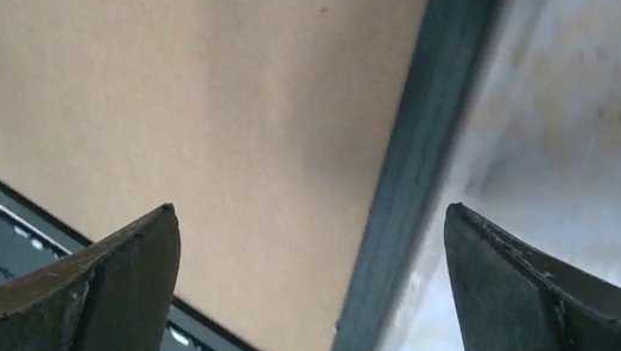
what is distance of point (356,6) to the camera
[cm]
13.8 cm.

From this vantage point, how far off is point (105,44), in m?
0.205 m.

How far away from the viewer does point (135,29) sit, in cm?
19.0 cm.

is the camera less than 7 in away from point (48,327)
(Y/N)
Y.

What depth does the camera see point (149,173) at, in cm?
23.6 cm.

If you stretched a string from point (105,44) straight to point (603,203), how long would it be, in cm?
18.5 cm.

